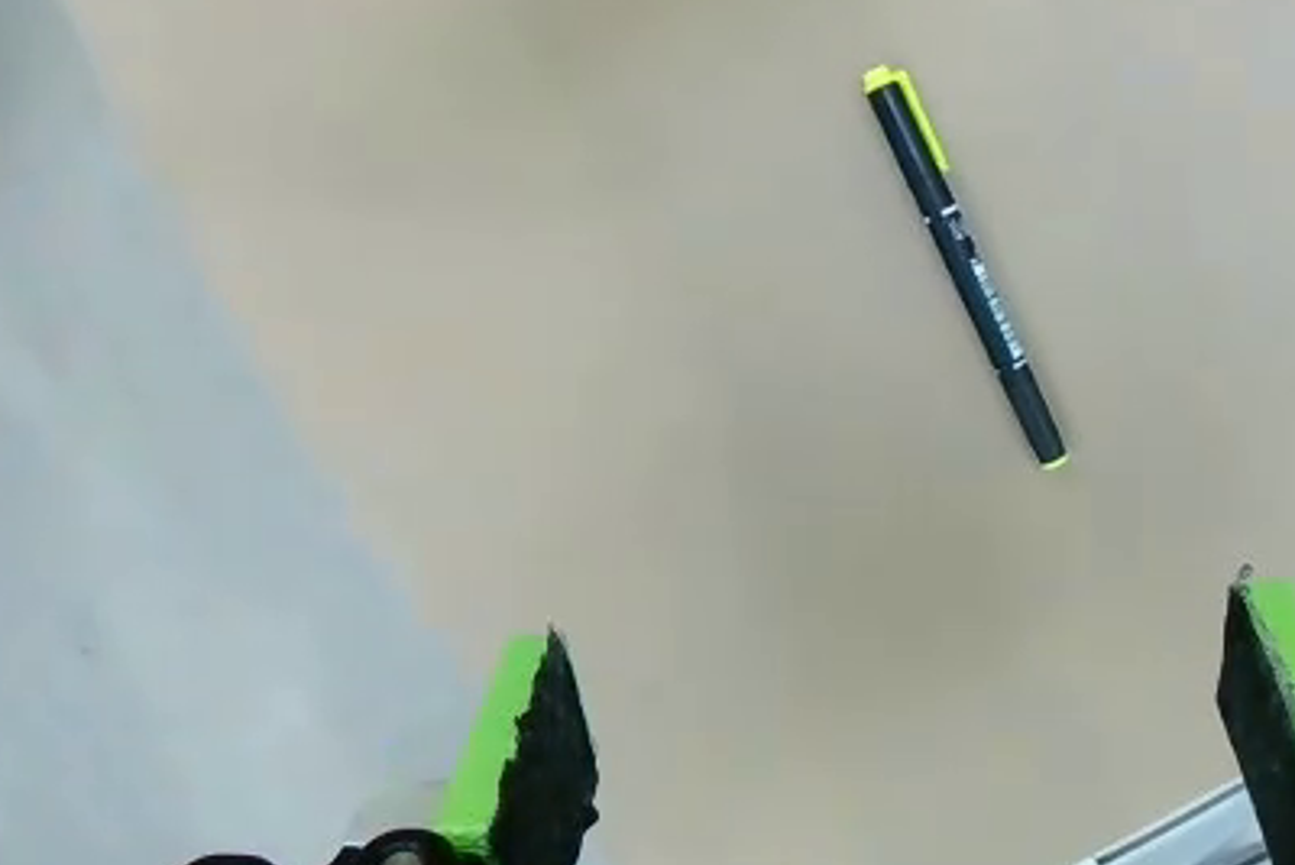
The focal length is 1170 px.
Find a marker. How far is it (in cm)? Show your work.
Location: (914, 144)
Opposite edges: (878, 66), (1064, 462)
Apparent size = √((1064 - 878)² + (462 - 66)²) = 438 px
Physical size ≈ 13.4 cm
Depth = focal length · physical size / apparent size = 1170 · 13.4 / 438 = 35.8 cm
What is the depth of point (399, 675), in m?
1.40
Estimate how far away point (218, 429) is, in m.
1.39
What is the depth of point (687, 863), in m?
0.40
